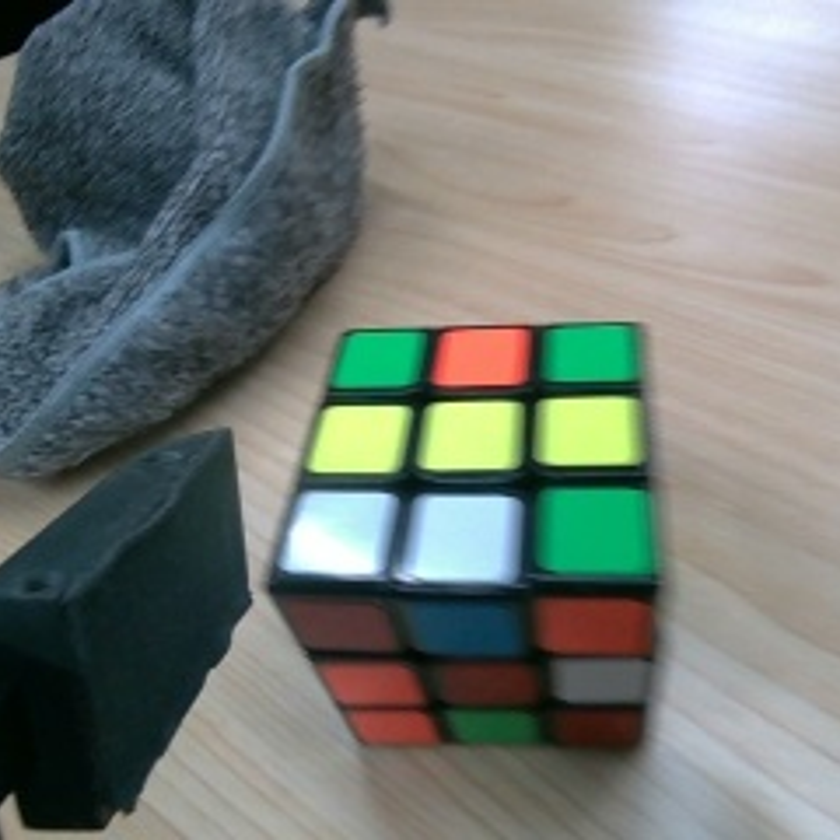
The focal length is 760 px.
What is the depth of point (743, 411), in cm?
19.5
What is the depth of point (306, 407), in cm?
21.3
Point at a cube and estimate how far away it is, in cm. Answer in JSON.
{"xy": [474, 526], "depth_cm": 11.0}
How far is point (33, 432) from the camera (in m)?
0.182
